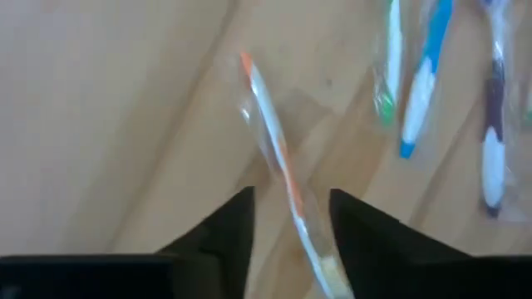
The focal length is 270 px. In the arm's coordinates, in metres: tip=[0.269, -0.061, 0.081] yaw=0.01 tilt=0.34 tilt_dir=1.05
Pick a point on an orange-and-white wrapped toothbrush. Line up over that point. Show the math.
Orange-and-white wrapped toothbrush: at (278, 154)
Spot straight below the gripper: (263, 173)
Error right in the picture ≈ 0.011 m
Error up in the picture ≈ 0.013 m
Picture right, in the arm's axes = (cos(yaw), sin(yaw)) = (cos(0.01), sin(0.01)) = (1.000, 0.010)
Picture up, in the arm's axes = (-sin(yaw), cos(yaw)) = (-0.010, 1.000)
Move = error right × picture right + error up × picture up = 0.011 × (1.000, 0.010) + 0.013 × (-0.010, 1.000) = (0.011, 0.013) m
Target = tip + move = (0.269, -0.061) + (0.011, 0.013) = (0.280, -0.048) m
Distance to move = √(0.011² + 0.013²) = 0.017 m
Lined up to begin with (within 0.02 m)? 0.017 < 0.02, so yes
